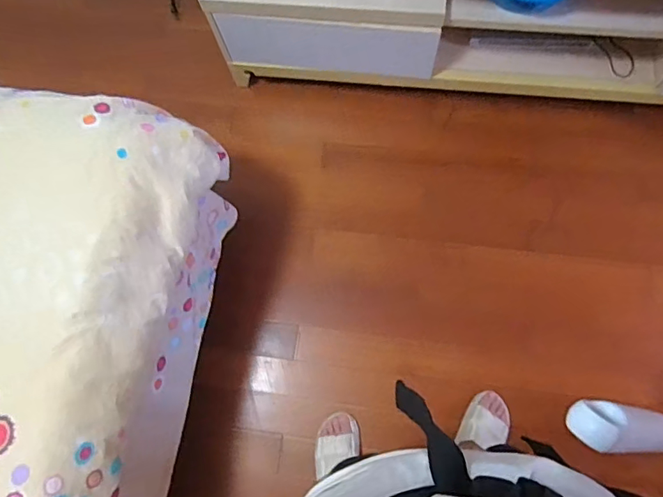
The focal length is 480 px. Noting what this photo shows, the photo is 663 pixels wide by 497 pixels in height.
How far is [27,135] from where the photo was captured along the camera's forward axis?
0.856m

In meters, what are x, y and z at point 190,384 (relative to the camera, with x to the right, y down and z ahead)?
(-0.326, 0.313, 1.136)

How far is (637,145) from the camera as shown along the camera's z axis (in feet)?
4.391

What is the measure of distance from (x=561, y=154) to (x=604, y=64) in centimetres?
26.9

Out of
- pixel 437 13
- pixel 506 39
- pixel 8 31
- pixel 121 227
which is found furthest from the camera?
pixel 8 31

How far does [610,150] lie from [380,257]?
0.730 m

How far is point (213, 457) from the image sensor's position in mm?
1162

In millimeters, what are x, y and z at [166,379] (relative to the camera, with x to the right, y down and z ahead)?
(-350, 276, 1038)

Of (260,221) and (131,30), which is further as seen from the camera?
(131,30)

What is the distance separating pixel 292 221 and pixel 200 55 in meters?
0.695

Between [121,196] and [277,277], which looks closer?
[121,196]

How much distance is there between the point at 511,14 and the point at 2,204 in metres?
1.139

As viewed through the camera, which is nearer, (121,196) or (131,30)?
(121,196)

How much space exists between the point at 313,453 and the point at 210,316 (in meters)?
0.433

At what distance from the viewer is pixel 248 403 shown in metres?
1.253

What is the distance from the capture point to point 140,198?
0.837m

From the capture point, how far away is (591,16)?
3.671ft

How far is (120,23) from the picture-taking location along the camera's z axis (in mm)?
2393

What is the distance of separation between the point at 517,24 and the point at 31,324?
1.208 meters

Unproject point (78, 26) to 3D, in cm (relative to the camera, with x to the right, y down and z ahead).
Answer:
(-126.5, -111.7, 237.4)

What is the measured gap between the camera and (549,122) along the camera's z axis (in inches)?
52.57

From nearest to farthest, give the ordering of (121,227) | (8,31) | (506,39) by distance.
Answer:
(121,227), (506,39), (8,31)

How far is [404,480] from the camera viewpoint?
1.165ft
